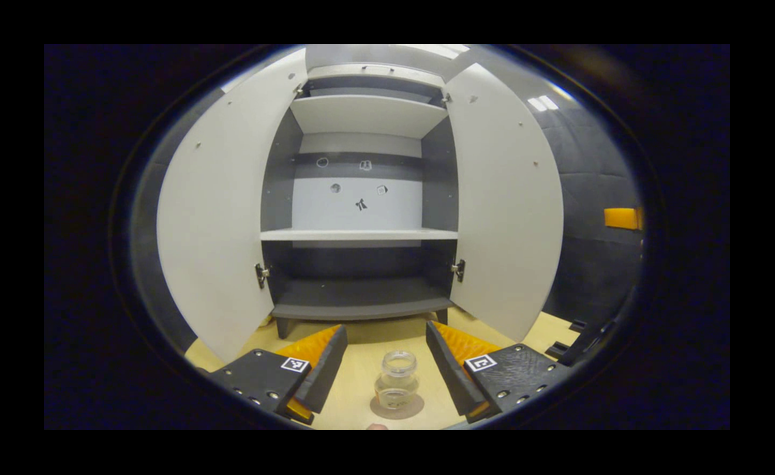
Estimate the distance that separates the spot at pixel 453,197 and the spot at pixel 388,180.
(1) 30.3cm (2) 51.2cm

(1)

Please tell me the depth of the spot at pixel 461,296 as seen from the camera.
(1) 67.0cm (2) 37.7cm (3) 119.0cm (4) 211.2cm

(2)

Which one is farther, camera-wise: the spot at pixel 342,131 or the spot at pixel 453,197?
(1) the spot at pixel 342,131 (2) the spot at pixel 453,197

(1)

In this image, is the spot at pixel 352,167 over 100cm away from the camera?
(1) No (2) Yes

(1)

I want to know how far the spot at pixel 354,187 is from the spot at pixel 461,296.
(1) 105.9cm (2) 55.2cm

(2)

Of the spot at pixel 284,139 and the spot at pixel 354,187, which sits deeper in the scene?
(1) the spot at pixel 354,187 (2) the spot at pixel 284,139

(1)

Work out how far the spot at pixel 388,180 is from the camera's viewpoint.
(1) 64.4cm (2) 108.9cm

(1)

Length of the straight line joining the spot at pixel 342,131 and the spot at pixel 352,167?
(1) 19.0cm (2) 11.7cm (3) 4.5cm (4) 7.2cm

(1)

